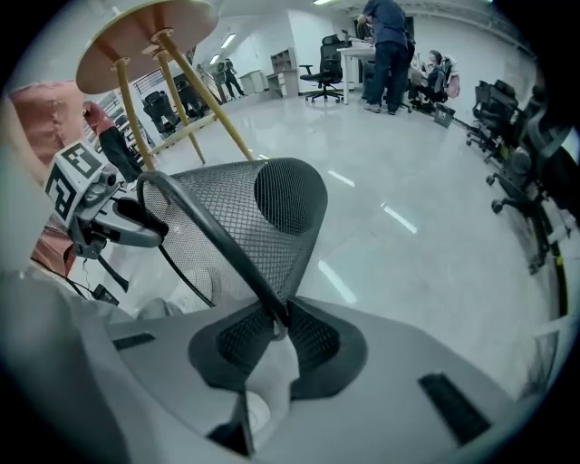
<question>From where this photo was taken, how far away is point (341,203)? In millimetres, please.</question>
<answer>The camera is 399 mm from point (341,203).</answer>
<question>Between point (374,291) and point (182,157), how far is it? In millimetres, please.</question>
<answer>1803 mm</answer>
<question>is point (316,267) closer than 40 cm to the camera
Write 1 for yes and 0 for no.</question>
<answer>1</answer>
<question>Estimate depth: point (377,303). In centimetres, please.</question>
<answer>Approximately 23.7 cm.</answer>
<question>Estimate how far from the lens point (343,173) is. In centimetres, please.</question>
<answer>Maybe 47.6 cm.</answer>
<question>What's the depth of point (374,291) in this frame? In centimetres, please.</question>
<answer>Close to 25.2 cm.</answer>
